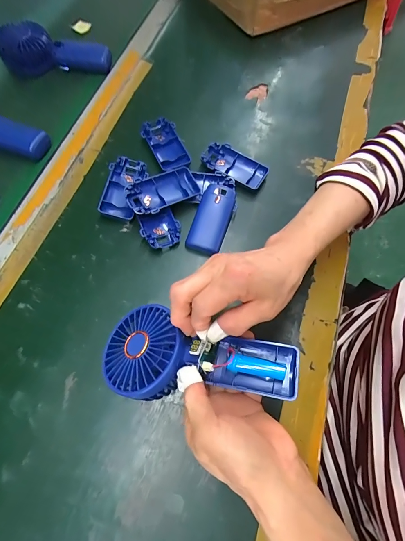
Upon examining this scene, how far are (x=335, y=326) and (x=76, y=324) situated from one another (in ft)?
0.983

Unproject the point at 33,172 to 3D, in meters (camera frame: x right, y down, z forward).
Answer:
(-0.242, -0.141, 0.417)

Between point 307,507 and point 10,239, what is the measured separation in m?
0.409

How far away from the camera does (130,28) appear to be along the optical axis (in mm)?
960

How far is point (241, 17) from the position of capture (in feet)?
1.825

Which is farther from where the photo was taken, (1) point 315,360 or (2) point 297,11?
(2) point 297,11

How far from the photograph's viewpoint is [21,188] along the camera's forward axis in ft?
1.333

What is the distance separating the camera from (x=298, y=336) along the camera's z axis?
0.330 m

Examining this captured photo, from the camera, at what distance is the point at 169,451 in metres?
0.287

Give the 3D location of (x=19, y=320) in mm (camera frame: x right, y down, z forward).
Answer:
(-208, 56, 330)

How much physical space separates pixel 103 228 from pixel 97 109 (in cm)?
22.3

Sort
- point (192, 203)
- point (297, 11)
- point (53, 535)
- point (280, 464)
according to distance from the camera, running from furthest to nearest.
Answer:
point (297, 11), point (192, 203), point (53, 535), point (280, 464)

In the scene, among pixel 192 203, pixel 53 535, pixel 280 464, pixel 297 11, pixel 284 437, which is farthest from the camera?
pixel 297 11

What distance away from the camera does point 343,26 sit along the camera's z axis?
2.274 feet

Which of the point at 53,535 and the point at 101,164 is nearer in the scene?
the point at 53,535

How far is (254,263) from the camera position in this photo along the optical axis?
0.226 meters

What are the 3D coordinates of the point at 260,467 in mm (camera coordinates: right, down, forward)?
(38, 128, 190)

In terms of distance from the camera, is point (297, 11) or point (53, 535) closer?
point (53, 535)

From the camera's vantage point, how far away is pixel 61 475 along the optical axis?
10.84 inches

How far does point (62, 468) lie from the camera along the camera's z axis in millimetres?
278

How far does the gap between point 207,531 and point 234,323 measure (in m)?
0.194

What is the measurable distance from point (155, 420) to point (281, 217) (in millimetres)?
291

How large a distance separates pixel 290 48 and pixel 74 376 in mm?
661
